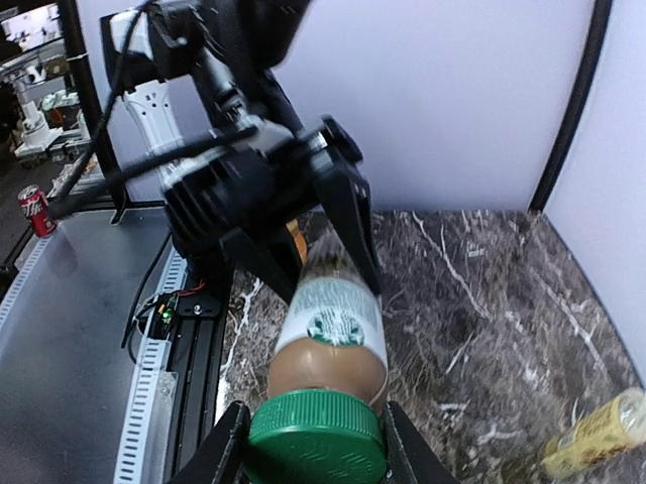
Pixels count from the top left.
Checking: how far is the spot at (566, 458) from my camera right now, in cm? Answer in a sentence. The distance between the lens and the spot at (566, 458) is 27.8 cm.
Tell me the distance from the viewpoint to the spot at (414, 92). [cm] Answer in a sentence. Seen from the camera, the spot at (414, 92) lies at a depth of 58.6 cm.
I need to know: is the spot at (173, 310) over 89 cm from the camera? No
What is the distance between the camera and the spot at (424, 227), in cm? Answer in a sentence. The spot at (424, 227) is at a depth of 67.2 cm.
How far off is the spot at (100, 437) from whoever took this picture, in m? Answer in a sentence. The estimated depth of the spot at (100, 437) from the camera is 0.355 m.
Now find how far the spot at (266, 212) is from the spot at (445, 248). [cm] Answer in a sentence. The 3D distance between the spot at (445, 248) and the spot at (266, 212) comes to 50.6 cm.
